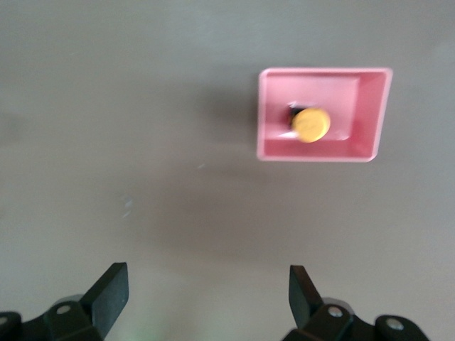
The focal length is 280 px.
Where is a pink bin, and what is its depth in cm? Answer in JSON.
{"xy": [269, 121], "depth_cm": 40.0}
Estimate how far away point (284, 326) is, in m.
0.547
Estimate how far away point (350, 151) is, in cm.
36.7
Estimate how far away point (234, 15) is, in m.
0.354
